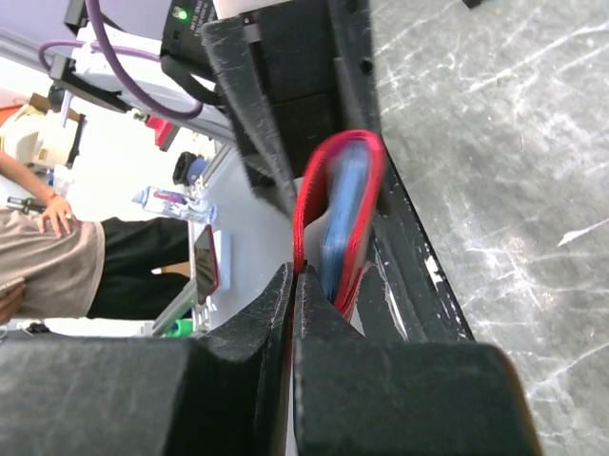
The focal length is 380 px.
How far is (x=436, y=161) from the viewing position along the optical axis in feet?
1.395

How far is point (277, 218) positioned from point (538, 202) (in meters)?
0.412

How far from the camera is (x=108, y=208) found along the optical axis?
2400 mm

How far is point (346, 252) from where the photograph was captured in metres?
0.132

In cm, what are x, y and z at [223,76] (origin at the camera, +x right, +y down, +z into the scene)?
(-4.5, -7.6, 18.8)

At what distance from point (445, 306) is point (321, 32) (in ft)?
0.948

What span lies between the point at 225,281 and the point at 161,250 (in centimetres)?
75.4

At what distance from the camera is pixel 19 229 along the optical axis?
43.86 inches

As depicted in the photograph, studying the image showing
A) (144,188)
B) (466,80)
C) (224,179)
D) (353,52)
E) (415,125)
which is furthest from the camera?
(224,179)

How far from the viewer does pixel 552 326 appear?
0.989 ft

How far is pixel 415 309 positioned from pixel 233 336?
0.355 meters

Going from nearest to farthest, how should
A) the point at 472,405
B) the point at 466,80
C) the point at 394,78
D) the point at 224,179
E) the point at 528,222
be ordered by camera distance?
the point at 472,405 < the point at 528,222 < the point at 466,80 < the point at 394,78 < the point at 224,179

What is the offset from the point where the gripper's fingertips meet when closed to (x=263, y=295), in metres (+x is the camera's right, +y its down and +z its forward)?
(-0.008, 0.001, -0.043)

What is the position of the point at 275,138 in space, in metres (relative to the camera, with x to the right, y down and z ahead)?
(-0.018, -0.043, 0.185)

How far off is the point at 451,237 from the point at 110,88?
1.372ft

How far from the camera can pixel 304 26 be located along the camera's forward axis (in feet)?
0.631

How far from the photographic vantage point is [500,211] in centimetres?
35.5

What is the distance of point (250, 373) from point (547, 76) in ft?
1.355

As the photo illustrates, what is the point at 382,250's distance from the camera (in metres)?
0.454

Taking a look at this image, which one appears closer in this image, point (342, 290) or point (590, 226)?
point (342, 290)

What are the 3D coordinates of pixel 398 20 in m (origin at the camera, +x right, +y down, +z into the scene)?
(0.124, -0.294, 0.529)

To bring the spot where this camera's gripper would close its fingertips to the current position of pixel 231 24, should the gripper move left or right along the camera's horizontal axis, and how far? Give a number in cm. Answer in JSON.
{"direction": "left", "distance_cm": 3.4}

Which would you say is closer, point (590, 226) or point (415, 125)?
point (590, 226)

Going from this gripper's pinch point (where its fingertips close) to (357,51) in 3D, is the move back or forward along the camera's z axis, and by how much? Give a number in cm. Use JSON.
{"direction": "forward", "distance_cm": 4.0}

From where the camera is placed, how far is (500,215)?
0.354 meters

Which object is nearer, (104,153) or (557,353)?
(557,353)

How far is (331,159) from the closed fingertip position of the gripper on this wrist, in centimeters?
5.1
